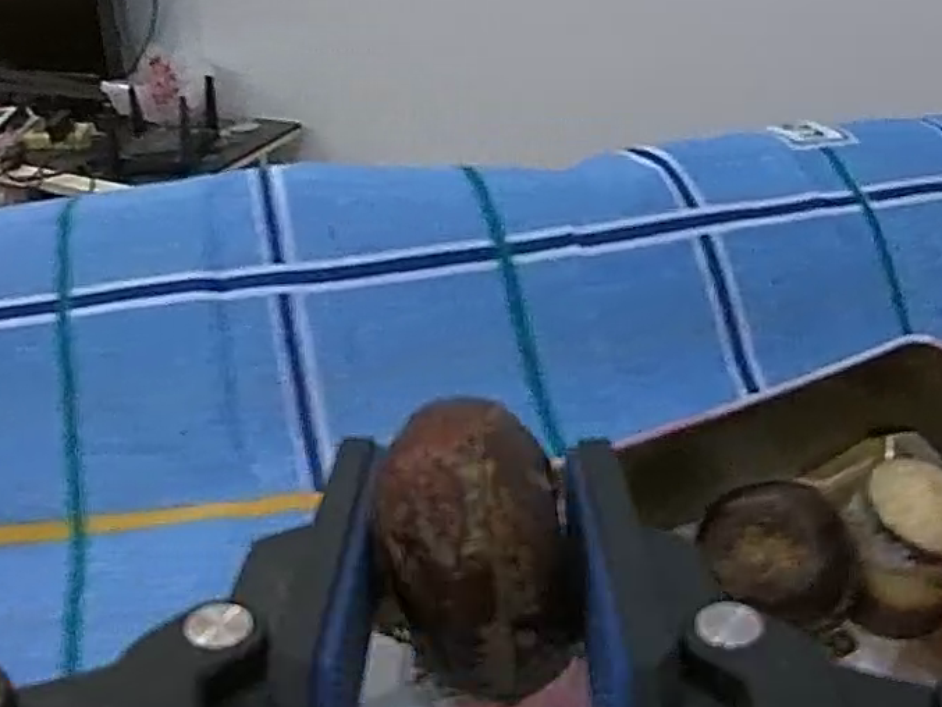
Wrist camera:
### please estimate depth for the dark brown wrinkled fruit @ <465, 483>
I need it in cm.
10 cm

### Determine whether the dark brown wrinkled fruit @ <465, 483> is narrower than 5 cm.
yes

